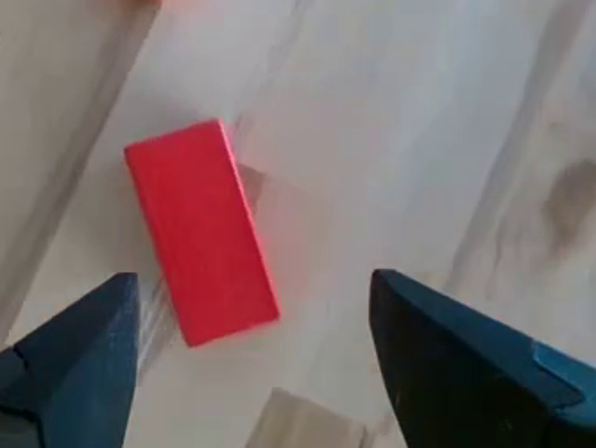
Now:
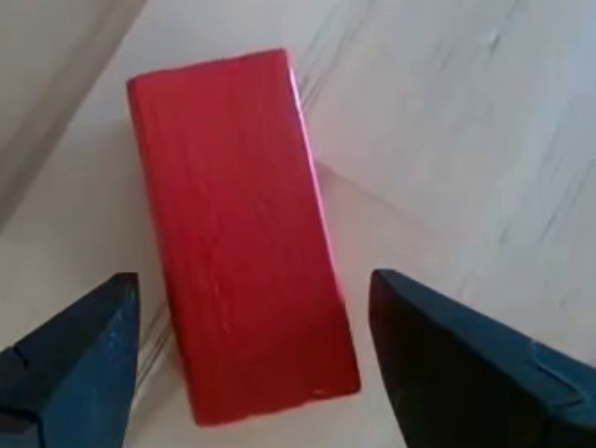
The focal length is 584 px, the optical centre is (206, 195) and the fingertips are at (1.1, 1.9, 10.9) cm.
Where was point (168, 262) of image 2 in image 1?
[162, 257]
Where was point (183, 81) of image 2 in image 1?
[158, 147]
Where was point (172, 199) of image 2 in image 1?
[160, 220]
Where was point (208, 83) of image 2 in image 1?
[174, 147]
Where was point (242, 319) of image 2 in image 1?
[206, 285]
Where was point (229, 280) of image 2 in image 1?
[198, 264]
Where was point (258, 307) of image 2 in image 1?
[215, 277]
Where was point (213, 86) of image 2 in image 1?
[177, 149]
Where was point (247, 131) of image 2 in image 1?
[201, 174]
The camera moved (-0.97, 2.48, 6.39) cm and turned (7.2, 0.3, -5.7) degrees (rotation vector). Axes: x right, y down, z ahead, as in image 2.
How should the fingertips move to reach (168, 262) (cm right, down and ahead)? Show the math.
Same point in image 1: (162, 257)
Lens distortion: small
With the camera's turn undone = (162, 257) rotated by (-7.2, -0.3, 5.7) degrees = (148, 328)
Disparity in y = 328 − 262 = 66 px
Pixels from centre = 328 − 195 = 133 px
Depth = (focal length × move down − pixels from centre × move ahead) ÷ disparity = (584 × 2.48 − 133 × 6.39) ÷ 66 = (1448.32 − 849.87) ÷ 66 = 598.45 ÷ 66 = 9.1 cm
Right of the camera = (x − centre x) × depth ÷ focal length = (168 − 206) × 9.1 ÷ 584 = -0.6 cm
Down from the camera = (y − centre y) × depth ÷ focal length = (262 − 195) × 9.1 ÷ 584 = 1.0 cm
From the fingertips = (right, down, depth) − fingertips = (-0.6, 1.0, 9.1) − (1.1, 1.9, 10.9) = (-1.7, -0.9, -1.8) cm
Between the fingers? maybe
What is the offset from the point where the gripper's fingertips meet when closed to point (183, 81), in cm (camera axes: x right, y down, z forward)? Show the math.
Same point in image 1: (158, 147)
Lens distortion: small
With the camera's turn undone = (158, 147) rotated by (-7.2, -0.3, 5.7) degrees = (156, 216)
Disparity in y = 216 − 81 = 135 px
Pixels from centre = 216 − 195 = 21 px
Depth = (focal length × move down − pixels from centre × move ahead) ÷ disparity = (584 × 2.48 − 21 × 6.39) ÷ 135 = (1448.32 − 134.19) ÷ 135 = 1314.13 ÷ 135 = 9.7 cm
Right of the camera = (x − centre x) × depth ÷ focal length = (183 − 206) × 9.7 ÷ 584 = -0.4 cm
Down from the camera = (y − centre y) × depth ÷ focal length = (81 − 195) × 9.7 ÷ 584 = -1.9 cm
From the fingertips = (right, down, depth) − fingertips = (-0.4, -1.9, 9.7) − (1.1, 1.9, 10.9) = (-1.5, -3.8, -1.2) cm
Between the fingers? no
